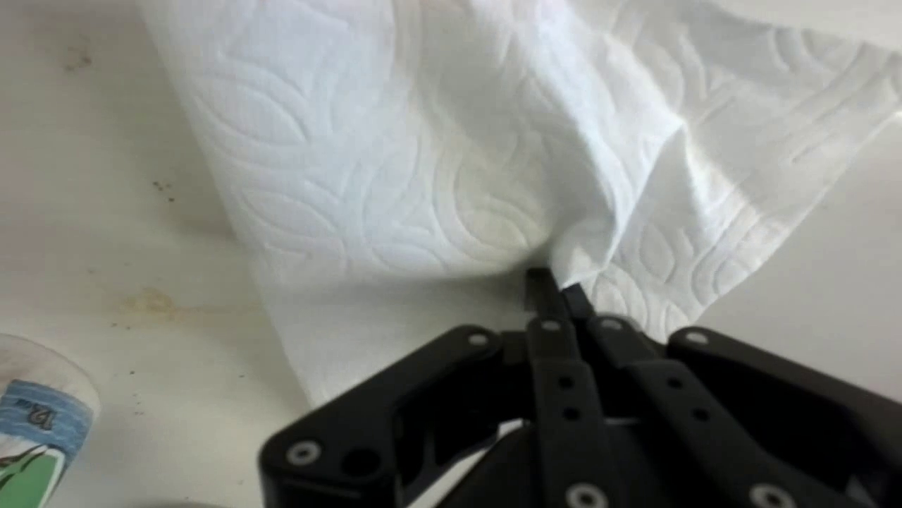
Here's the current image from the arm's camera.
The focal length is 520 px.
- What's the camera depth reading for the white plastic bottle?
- About 19.3 cm.
